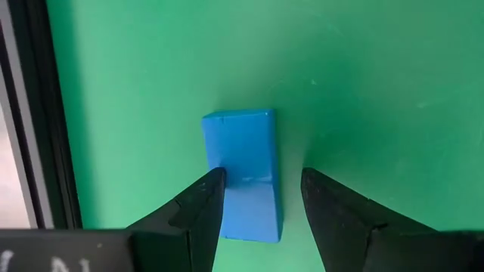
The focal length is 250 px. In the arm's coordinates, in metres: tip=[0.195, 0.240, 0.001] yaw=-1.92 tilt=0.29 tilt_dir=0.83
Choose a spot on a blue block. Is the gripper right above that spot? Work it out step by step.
Blue block: pixel (237, 151)
Going straight down, the gripper lands at: (266, 181)
Error right in the picture ≈ -0.012 m
Error up in the picture ≈ 0.015 m
Picture right, in the arm's axes = (cos(yaw), sin(yaw)) = (cos(-1.92), sin(-1.92)) = (-0.342, -0.940)
Picture up, in the arm's axes = (-sin(yaw), cos(yaw)) = (0.940, -0.342)
Move = error right · picture right + error up · picture up = -0.012 · (-0.342, -0.940) + 0.015 · (0.940, -0.342) = (0.018, 0.006) m
Target = tip + move = (0.195, 0.240) + (0.018, 0.006) = (0.213, 0.246) m
Length of the move = √(0.018² + 0.006²) = 0.019 m
Lined up (within 0.02 m)? 0.019 < 0.02, so yes
